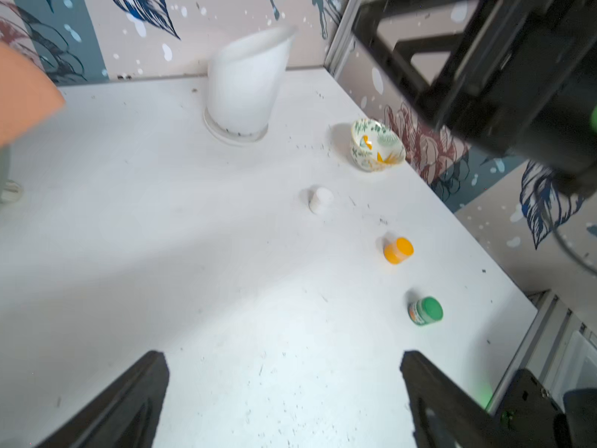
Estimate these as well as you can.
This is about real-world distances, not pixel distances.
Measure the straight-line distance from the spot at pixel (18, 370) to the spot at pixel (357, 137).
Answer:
58.1 cm.
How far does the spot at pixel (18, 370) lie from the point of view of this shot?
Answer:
21.9 cm.
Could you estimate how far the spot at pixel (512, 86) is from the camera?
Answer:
10.9 cm.
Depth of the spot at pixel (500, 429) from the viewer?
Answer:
6.5 cm.
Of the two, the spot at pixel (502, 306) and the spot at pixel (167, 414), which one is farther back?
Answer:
The spot at pixel (502, 306).
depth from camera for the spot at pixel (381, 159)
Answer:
55.2 cm.
